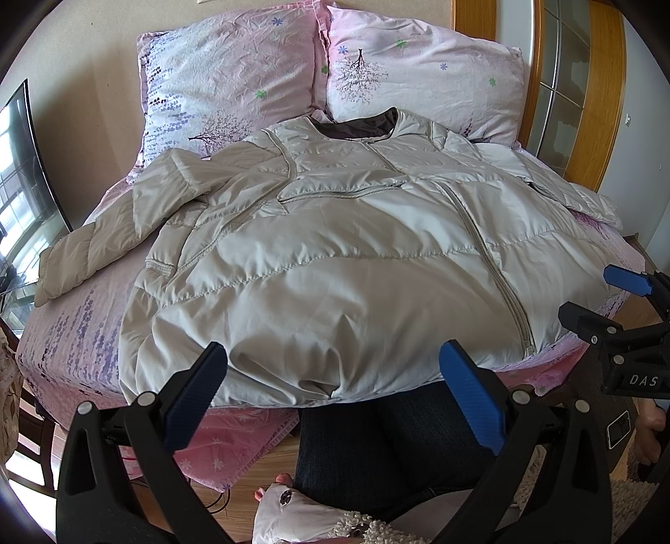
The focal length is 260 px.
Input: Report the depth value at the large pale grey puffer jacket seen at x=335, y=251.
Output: 6.8in from the camera.
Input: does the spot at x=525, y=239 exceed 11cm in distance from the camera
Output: yes
